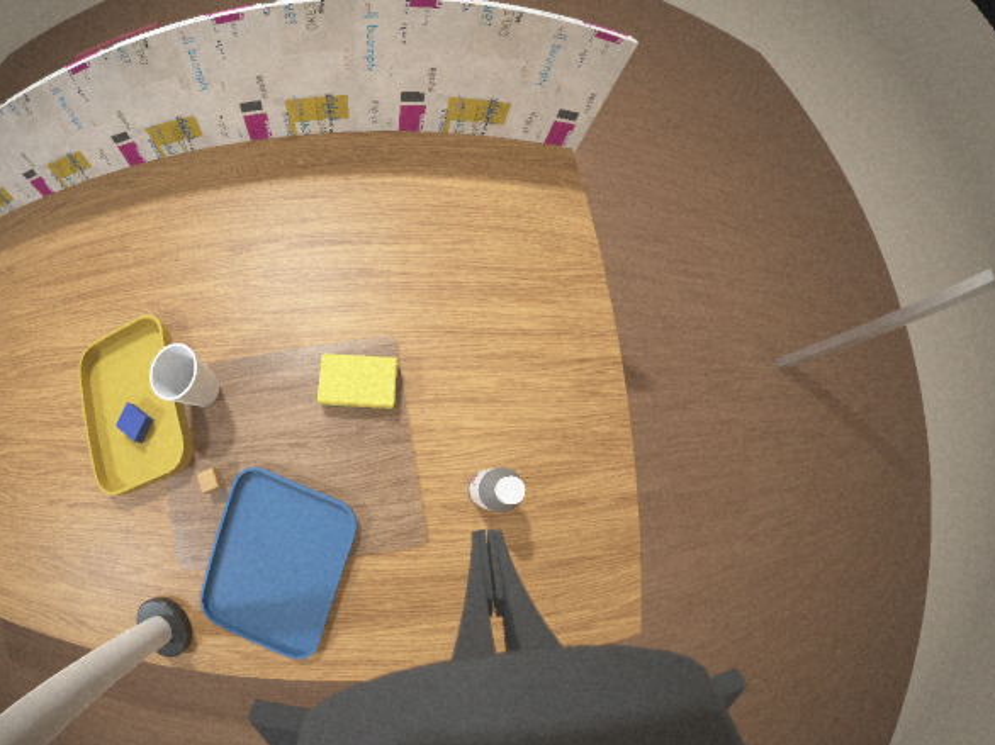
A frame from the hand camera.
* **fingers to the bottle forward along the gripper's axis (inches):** 10.6
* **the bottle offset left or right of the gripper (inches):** 1.4 right
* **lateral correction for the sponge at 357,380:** left
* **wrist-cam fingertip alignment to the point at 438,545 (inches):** 1.1 left, 10.3 down
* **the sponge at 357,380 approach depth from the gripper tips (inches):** 15.4
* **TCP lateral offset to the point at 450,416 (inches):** 0.5 left
